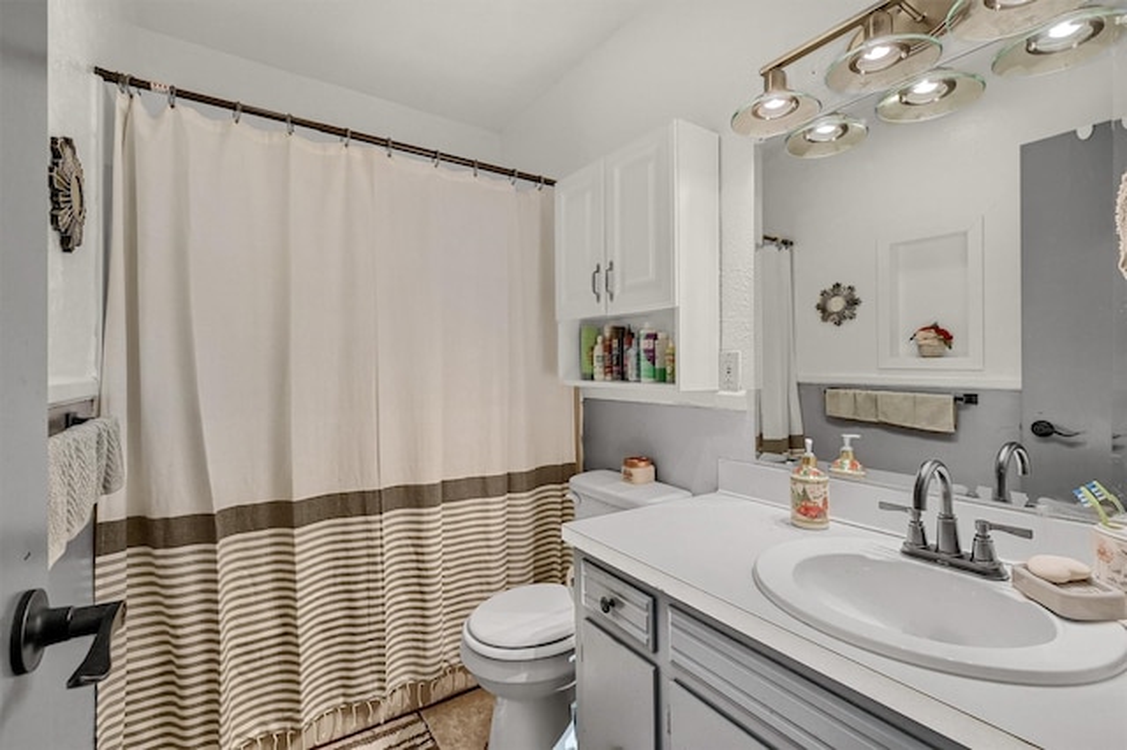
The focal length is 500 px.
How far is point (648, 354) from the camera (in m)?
1.715
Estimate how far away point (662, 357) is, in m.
1.691
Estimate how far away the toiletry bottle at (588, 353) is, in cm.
201.6
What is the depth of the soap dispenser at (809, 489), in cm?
124.9
